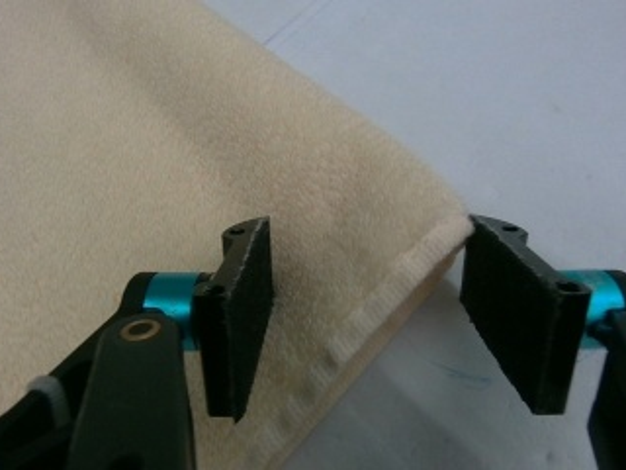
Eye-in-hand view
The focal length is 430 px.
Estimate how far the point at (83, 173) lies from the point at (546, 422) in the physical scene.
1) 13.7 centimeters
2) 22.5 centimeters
1)
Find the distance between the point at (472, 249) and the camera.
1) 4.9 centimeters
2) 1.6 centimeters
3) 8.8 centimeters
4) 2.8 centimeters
3)
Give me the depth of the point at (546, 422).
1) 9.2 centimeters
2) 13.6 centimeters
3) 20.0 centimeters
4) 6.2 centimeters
1)
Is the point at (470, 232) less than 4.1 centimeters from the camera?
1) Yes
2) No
2)
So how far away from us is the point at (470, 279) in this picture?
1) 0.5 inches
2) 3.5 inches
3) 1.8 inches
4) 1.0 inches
2)
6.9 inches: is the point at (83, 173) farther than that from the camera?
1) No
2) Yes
1)
